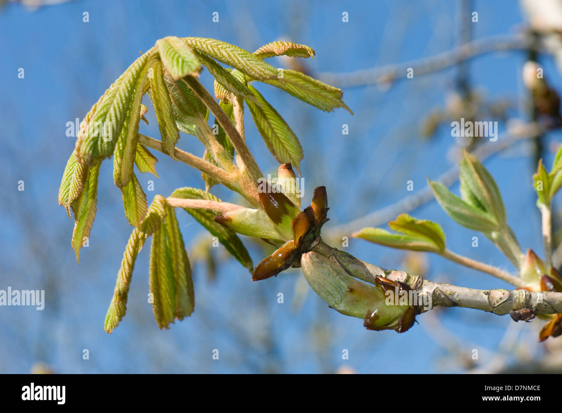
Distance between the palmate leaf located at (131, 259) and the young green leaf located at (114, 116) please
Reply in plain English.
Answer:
Best guess: 0.065 m.
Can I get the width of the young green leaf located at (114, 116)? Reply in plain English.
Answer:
I'd put it at 0.016 m.
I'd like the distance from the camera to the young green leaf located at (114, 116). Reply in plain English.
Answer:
Close to 0.222 m.
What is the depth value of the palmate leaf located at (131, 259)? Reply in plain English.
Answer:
I'd say 0.266 m.
